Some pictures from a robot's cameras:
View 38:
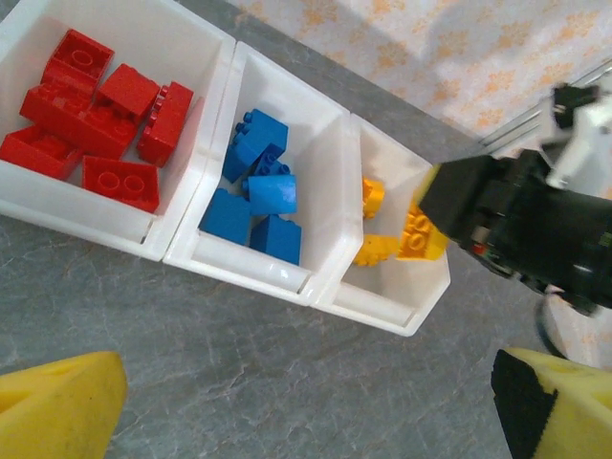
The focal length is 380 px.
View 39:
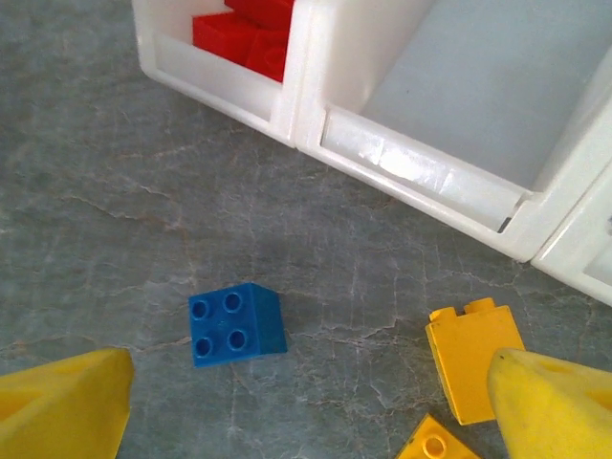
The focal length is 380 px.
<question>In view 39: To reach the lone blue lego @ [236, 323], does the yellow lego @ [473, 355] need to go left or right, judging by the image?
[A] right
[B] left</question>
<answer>[B] left</answer>
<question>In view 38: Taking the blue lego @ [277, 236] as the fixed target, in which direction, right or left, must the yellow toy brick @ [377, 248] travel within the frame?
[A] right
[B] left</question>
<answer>[B] left</answer>
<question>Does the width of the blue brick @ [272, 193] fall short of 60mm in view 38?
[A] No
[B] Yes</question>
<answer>[B] Yes</answer>
